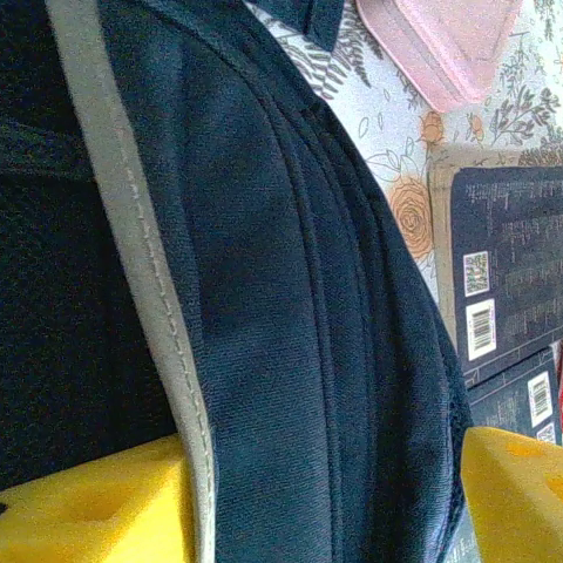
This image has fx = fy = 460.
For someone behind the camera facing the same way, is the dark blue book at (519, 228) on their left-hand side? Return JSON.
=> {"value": "no"}
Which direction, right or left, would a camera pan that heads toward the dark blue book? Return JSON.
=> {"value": "right"}
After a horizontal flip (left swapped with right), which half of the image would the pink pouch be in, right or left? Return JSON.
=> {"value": "left"}
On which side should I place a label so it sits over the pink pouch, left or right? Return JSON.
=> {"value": "right"}
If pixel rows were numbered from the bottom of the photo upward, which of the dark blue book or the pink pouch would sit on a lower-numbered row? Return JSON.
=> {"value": "the dark blue book"}
